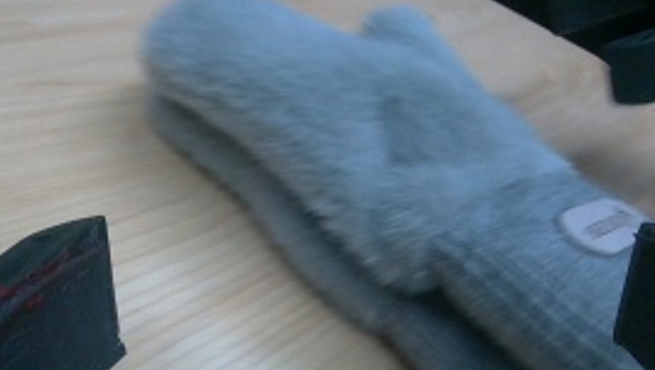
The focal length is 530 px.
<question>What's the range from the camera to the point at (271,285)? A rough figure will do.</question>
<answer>about 18 centimetres</answer>
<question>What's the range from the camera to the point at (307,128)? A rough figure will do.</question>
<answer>about 18 centimetres</answer>
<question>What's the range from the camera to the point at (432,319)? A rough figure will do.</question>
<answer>about 16 centimetres</answer>
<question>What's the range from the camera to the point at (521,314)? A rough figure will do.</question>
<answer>about 13 centimetres</answer>
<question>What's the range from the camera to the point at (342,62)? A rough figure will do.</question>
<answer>about 19 centimetres</answer>
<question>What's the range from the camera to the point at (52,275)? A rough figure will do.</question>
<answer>about 7 centimetres</answer>
